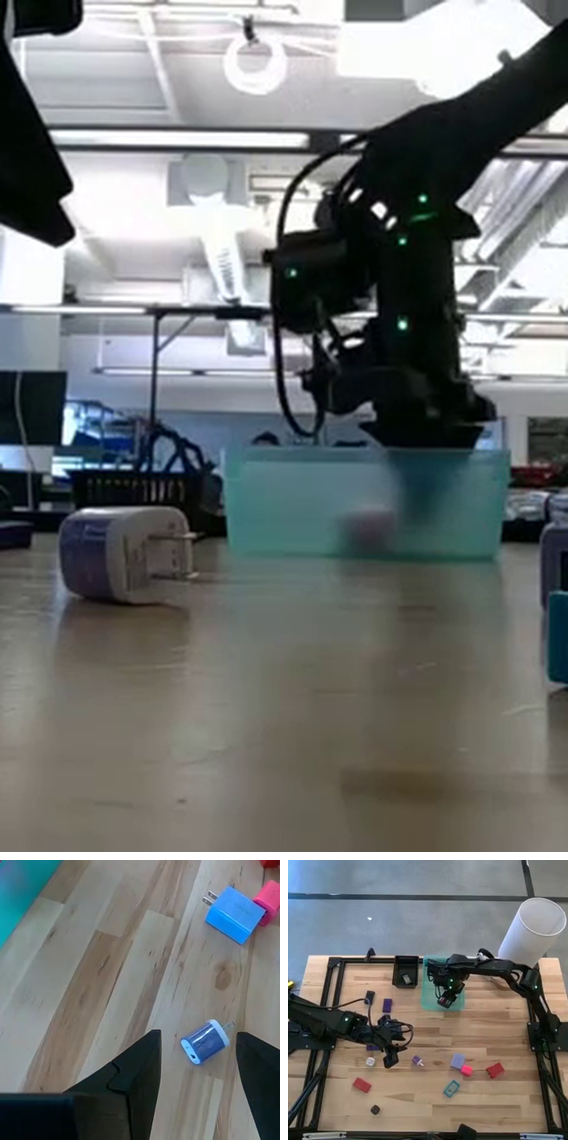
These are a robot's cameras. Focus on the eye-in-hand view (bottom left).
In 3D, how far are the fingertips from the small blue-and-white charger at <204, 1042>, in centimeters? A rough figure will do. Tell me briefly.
My estimate: 12 centimetres.

